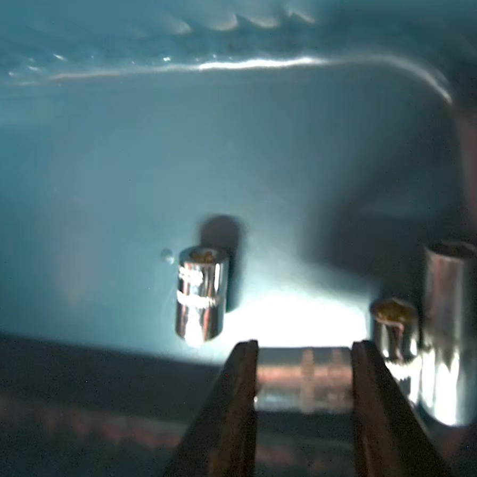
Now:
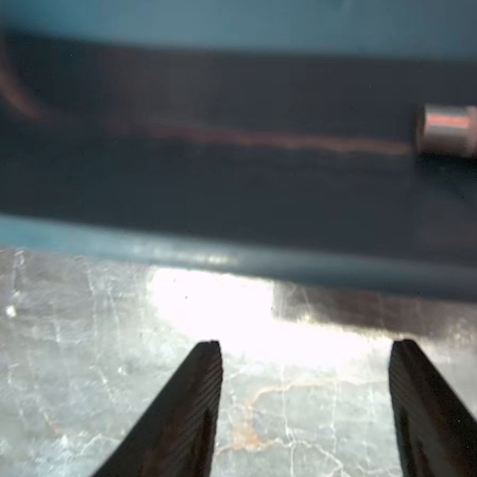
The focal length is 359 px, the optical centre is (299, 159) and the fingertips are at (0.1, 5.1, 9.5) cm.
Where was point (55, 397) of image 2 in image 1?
out of view
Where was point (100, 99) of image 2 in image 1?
[33, 386]
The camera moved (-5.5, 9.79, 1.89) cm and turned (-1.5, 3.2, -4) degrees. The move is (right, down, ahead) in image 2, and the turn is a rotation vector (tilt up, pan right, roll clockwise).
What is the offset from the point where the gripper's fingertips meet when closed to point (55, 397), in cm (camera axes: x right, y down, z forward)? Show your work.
In image 1: out of view, so can't triangulate
Estimated depth ≈ 14.8 cm
Right of the camera ≈ -10.1 cm
Down from the camera ≈ 9.2 cm
From the fingertips = (right, down, depth) − fingertips = (-10.1, 9.2, 14.8) − (0.1, 5.1, 9.5) = (-10.2, 4.1, 5.3) cm
Between the fingers? no
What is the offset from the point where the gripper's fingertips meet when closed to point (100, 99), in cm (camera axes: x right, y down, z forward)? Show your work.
In image 1: (33, 386)
Lens distortion: small, but non-square pixels can throw off triangulation
Estimated depth ≈ 12.8 cm
Right of the camera = (x − centre x) × depth / focal length = (100 − 299) × 12.8 / 359 = -7.1 cm
Down from the camera = (y − centre y) × depth / focal length = (99 − 159) × 12.8 / 359 = -2.1 cm
From the fingertips = (right, down, depth) − fingertips = (-7.1, -2.1, 12.8) − (0.1, 5.1, 9.5) = (-7.2, -7.2, 3.3) cm
Between the fingers? no
